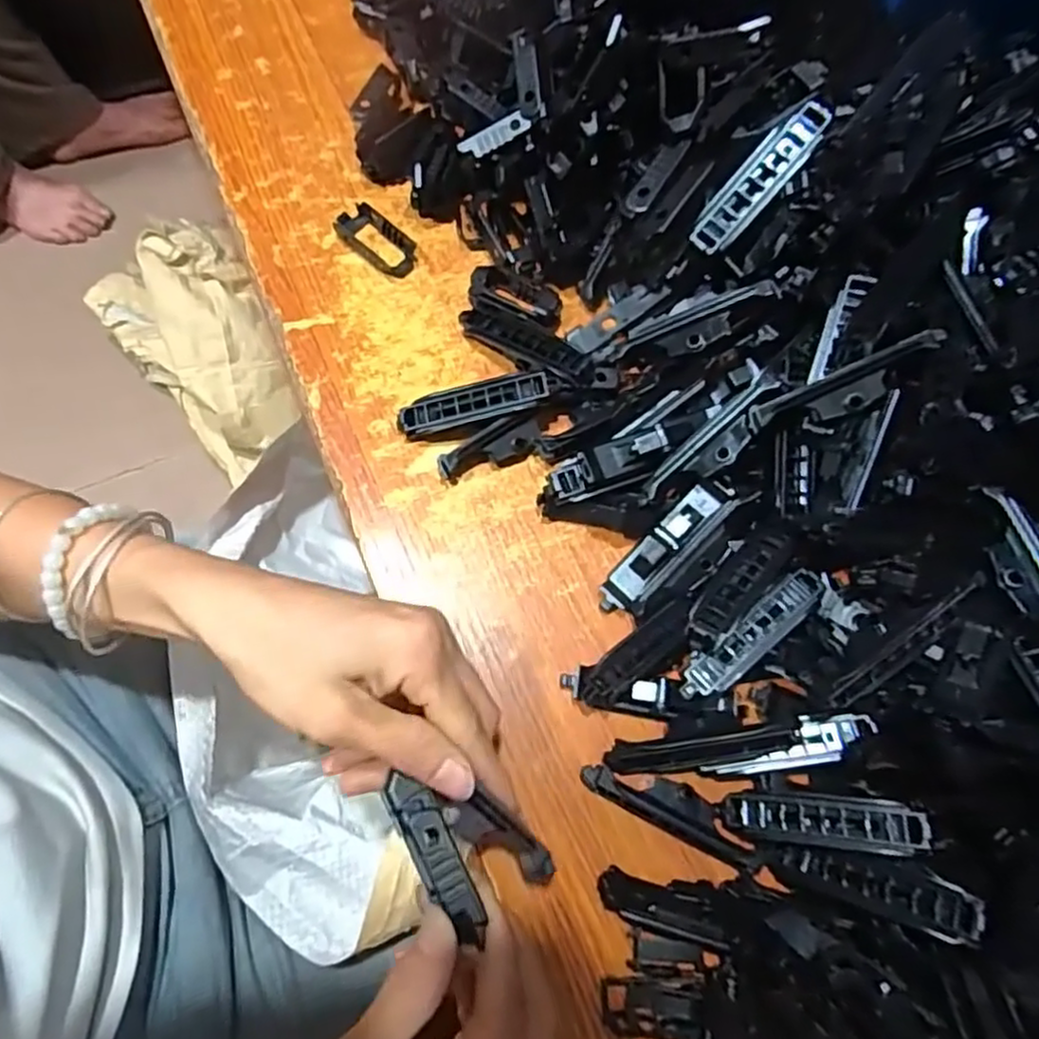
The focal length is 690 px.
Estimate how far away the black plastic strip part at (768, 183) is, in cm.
31.1
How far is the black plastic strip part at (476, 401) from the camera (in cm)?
34.4
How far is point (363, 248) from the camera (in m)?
0.384
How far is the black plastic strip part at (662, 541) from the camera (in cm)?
32.2
